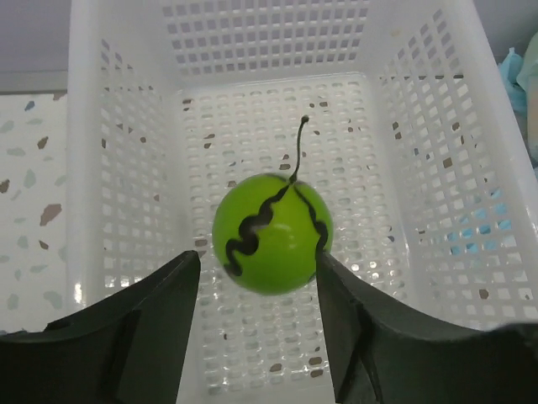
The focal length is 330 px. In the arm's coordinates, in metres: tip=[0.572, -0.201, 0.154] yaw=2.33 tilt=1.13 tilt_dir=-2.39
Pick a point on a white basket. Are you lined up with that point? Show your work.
White basket: at (79, 168)
Where the gripper would land if lowered straight down: (257, 266)
Offset right in the picture ≈ -0.101 m
Offset up in the picture ≈ 0.053 m
Picture right, in the arm's axes = (cos(yaw), sin(yaw)) = (cos(2.33), sin(2.33)) = (-0.688, 0.725)
Picture up, in the arm's axes = (-sin(yaw), cos(yaw)) = (-0.725, -0.688)
Move = offset right × picture right + offset up × picture up = -0.101 × (-0.688, 0.725) + 0.053 × (-0.725, -0.688) = (0.031, -0.110) m
Goal = tip + move = (0.572, -0.201) + (0.031, -0.110) = (0.603, -0.311) m
Distance to move = √(0.031² + (-0.110)²) = 0.114 m
Lined up (within 0.02 m)? 0.114 ≥ 0.02, so no
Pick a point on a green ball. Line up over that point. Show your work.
Green ball: at (271, 234)
Where the gripper would land if lowered straight down: (257, 266)
Offset right in the picture ≈ 0.007 m
Offset up in the picture ≈ 0.018 m
Picture right, in the arm's axes = (cos(yaw), sin(yaw)) = (cos(2.33), sin(2.33)) = (-0.688, 0.725)
Picture up, in the arm's axes = (-sin(yaw), cos(yaw)) = (-0.725, -0.688)
Move = offset right × picture right + offset up × picture up = 0.007 × (-0.688, 0.725) + 0.018 × (-0.725, -0.688) = (-0.018, -0.007) m
Goal = tip + move = (0.572, -0.201) + (-0.018, -0.007) = (0.554, -0.208) m
Distance to move = √((-0.018)² + (-0.007)²) = 0.019 m
Lined up before the move (within 0.02 m)? 0.019 < 0.02, so yes
